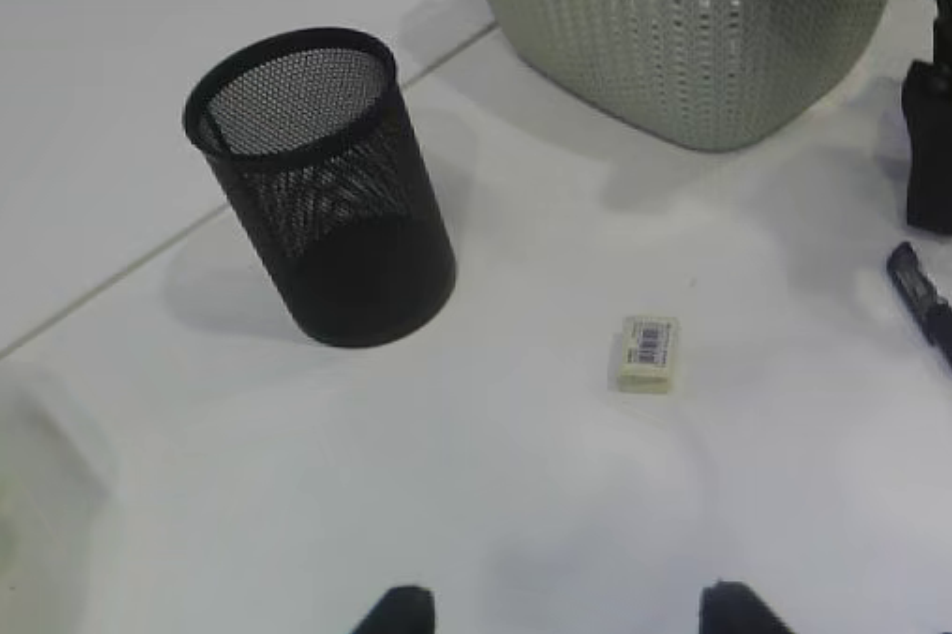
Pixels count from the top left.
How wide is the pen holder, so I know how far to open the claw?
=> 7.8 cm
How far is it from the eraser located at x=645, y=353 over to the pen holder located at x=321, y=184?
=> 14.0 cm
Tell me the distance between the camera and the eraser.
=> 36.9 cm
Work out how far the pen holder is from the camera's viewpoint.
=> 34.3 cm
